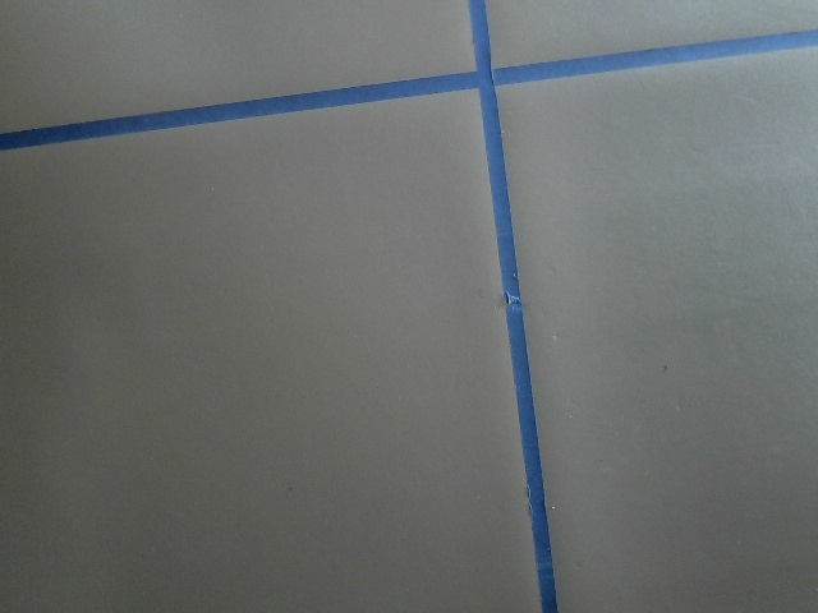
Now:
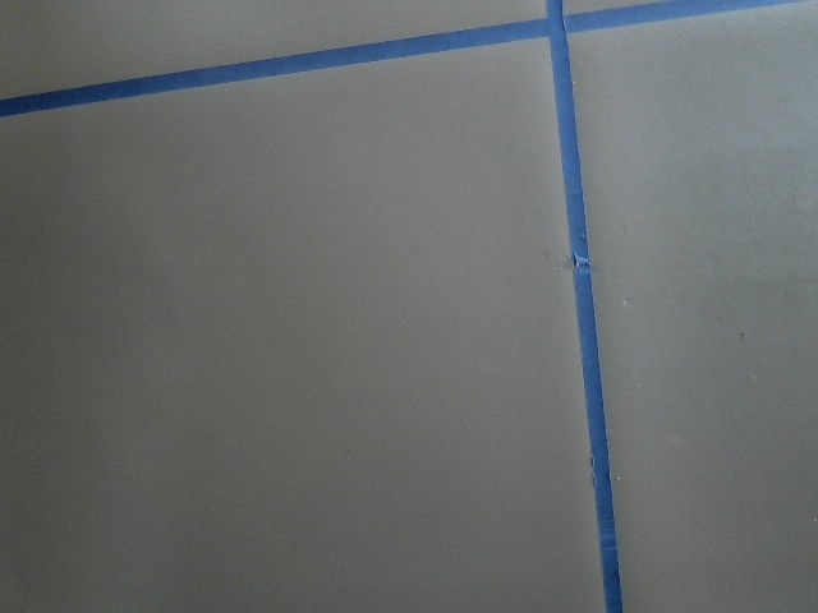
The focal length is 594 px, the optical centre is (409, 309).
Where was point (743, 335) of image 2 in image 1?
[665, 367]
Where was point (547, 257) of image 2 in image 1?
[481, 295]
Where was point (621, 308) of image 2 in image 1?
[552, 343]
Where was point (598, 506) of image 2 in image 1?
[535, 535]
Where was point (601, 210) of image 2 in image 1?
[531, 250]
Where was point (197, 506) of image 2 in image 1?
[138, 547]
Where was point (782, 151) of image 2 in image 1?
[696, 195]
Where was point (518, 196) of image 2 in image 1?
[452, 237]
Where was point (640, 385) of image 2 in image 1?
[572, 416]
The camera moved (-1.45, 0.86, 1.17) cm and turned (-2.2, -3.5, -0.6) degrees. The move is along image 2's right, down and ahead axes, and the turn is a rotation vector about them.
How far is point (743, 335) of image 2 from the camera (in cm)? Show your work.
Same point in image 1: (665, 367)
Lens distortion: small
Corrected for the turn = (665, 367) rotated by (2.2, 3.5, 0.6) degrees = (708, 348)
Shift in x = 708 - 743 = -35 px
Pixels from centre = 708 - 409 = 299 px
Depth = (focal length × move right - pixels from centre × move ahead) / shift = (594 × (-1.45) - 299 × 1.17) / (-35) = (-861.3 - 349.83) / (-35) = -1211.13 / (-35) = 34.6 cm
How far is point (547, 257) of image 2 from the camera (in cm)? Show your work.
Same point in image 1: (481, 295)
Lens distortion: small
Corrected for the turn = (481, 295) rotated by (2.2, 3.5, 0.6) degrees = (519, 273)
Shift in x = 519 - 547 = -28 px
Pixels from centre = 519 - 409 = 110 px
Depth = (focal length × move right - pixels from centre × move ahead) / shift = (594 × (-1.45) - 110 × 1.17) / (-28) = (-861.3 - 128.7) / (-28) = -990 / (-28) = 35.4 cm
